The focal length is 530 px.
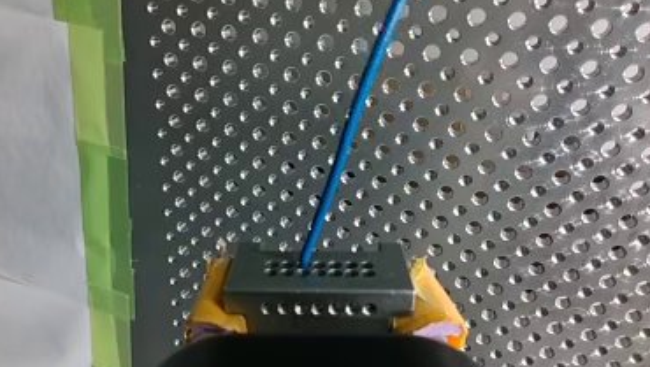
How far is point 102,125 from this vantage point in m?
0.370

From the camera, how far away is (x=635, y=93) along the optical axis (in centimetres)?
27.7

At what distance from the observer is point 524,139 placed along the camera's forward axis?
0.300 metres

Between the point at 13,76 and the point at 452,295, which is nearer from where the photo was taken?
the point at 452,295

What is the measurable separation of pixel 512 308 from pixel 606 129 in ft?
0.416

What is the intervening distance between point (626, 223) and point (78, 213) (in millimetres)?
378

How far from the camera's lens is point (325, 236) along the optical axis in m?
0.357

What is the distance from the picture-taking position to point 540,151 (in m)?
0.299

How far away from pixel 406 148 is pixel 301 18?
9.7 centimetres

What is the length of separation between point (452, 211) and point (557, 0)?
12.7cm

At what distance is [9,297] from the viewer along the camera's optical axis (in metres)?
0.480

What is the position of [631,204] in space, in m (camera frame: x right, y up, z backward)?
(0.169, -0.012, -0.298)

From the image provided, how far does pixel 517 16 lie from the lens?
0.277 metres

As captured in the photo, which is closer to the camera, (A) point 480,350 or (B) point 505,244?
(B) point 505,244

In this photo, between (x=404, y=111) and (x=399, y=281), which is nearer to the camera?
(x=399, y=281)

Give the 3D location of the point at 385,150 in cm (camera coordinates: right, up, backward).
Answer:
(3.7, 2.1, -32.8)

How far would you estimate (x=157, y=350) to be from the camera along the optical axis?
1.454 feet

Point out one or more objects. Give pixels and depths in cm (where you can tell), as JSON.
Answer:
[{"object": "blue cable", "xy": [357, 118]}, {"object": "grey connector", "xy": [322, 280], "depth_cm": 11.6}]
